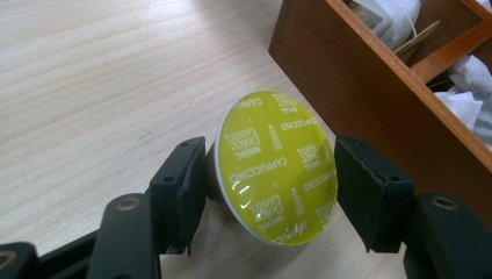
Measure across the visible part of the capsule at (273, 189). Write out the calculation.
True span ≈ 4.9 cm
Opposite edges: (273, 91), (273, 244)
Apparent span = 244 − 91 = 153 px
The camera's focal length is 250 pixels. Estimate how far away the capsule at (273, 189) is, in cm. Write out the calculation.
Distance = focal length × true span ÷ apparent span = 250 × 4.9 ÷ 153 = 8.0 cm
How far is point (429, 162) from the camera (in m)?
0.10
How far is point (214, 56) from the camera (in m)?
0.14
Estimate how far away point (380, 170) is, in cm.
7.0
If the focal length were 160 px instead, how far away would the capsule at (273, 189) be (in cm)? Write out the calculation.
Distance = focal length × true span ÷ apparent span = 160 × 4.9 ÷ 153 = 5.1 cm
